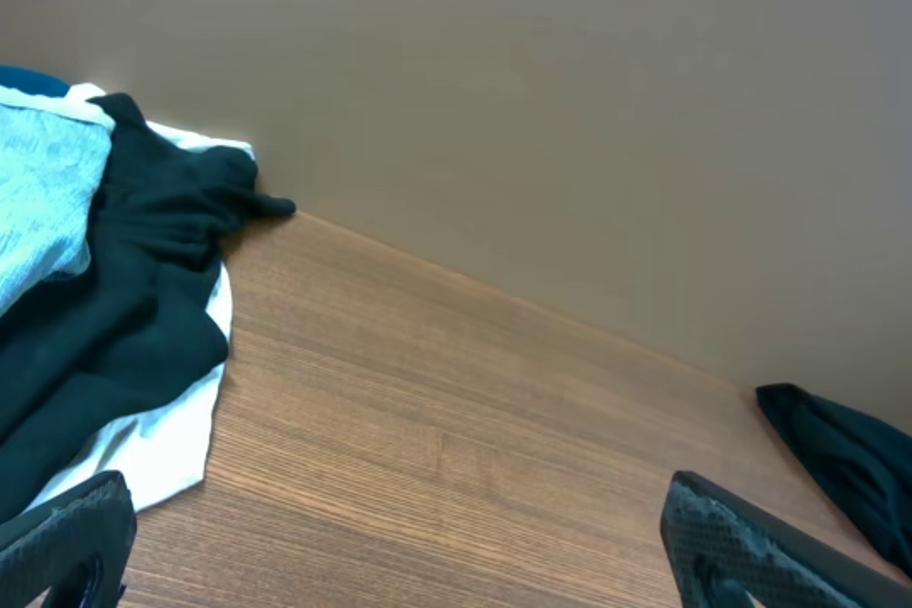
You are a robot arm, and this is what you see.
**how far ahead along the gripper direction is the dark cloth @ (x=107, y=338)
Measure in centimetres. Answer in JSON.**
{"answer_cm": 17.5}

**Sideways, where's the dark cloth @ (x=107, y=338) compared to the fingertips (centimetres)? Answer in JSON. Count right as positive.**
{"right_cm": -15.3}

